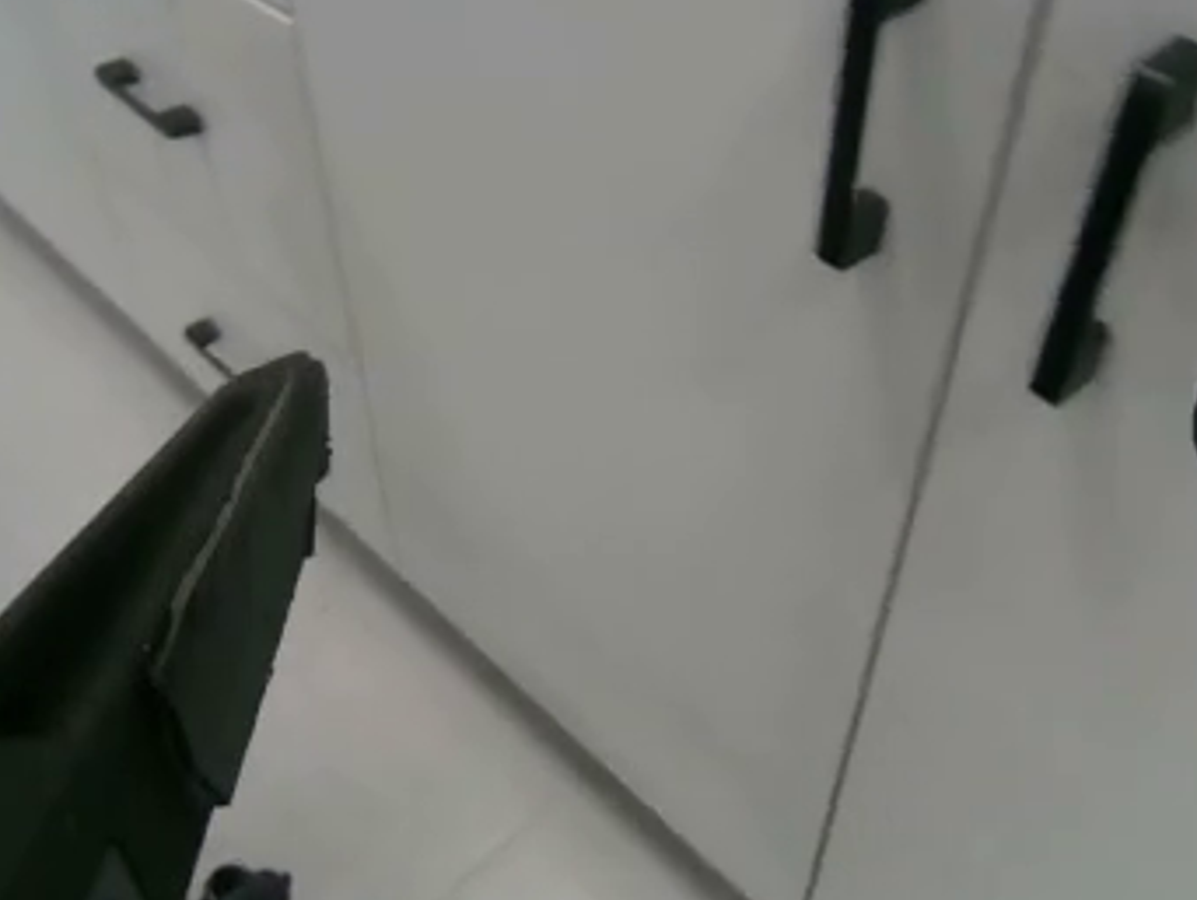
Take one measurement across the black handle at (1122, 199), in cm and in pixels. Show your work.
Physical size ≈ 10.2 cm
Endpoints: (1043, 399), (1186, 41)
Size in the image = sqrt((1186 - 1043)^2 + (399 - 41)^2) = 386 px
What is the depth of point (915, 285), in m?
0.367
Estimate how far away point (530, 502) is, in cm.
63.6
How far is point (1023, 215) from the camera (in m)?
0.330
